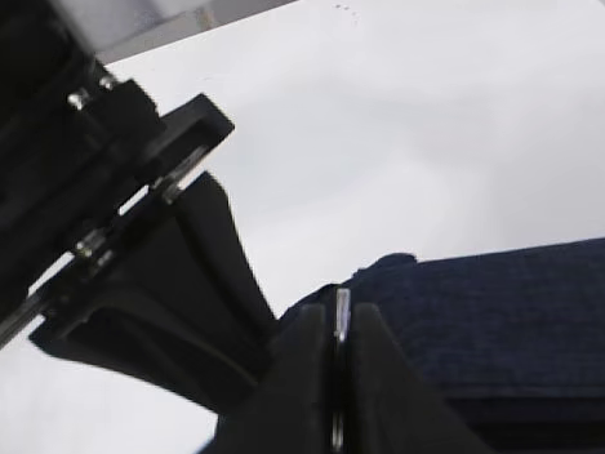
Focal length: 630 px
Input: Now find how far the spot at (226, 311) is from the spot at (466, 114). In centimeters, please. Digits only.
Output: 39.5
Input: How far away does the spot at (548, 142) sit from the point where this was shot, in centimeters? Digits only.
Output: 49.1
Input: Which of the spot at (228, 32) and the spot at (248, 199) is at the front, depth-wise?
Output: spot at (248, 199)
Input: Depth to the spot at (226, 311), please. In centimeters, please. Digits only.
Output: 19.4
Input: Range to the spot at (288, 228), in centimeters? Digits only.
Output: 49.8
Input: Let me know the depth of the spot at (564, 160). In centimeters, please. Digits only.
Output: 47.7
